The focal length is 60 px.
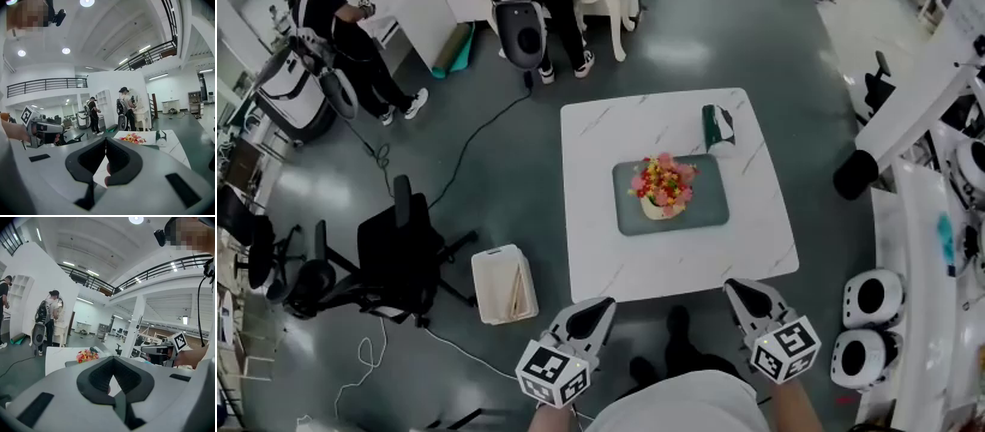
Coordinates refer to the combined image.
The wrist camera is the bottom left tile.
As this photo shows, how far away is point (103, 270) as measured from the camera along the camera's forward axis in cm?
470.5

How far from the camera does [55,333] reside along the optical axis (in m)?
1.428

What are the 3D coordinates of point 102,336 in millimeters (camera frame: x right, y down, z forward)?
(-407, 964, 5229)

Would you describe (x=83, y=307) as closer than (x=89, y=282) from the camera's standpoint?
No

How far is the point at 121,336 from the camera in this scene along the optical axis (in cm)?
573.9

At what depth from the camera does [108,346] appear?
3.874m

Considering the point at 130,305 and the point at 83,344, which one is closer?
the point at 83,344

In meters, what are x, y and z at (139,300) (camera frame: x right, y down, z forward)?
(1.029, -0.787, 1.860)

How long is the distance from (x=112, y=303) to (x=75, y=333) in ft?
9.526

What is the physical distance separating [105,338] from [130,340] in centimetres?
355.9

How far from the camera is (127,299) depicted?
99.60 inches

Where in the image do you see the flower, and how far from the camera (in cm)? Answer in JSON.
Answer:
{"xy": [87, 355], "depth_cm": 44.3}

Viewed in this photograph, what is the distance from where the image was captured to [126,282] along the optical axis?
3.190m

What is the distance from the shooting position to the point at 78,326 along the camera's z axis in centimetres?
412.4

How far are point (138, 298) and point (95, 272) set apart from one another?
5.767m

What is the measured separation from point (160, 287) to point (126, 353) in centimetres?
221.2

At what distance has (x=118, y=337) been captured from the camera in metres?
5.748

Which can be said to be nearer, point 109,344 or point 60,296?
point 60,296
